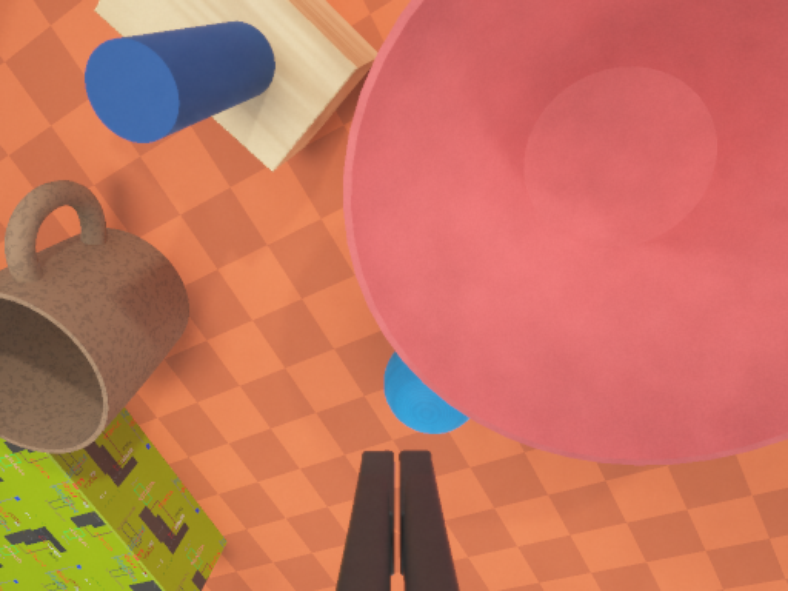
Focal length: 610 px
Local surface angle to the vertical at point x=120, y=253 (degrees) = 4
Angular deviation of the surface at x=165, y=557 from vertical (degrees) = 0
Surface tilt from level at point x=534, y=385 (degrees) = 54
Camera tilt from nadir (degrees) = 29
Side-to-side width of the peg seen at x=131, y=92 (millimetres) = 24
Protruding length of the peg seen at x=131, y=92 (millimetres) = 63
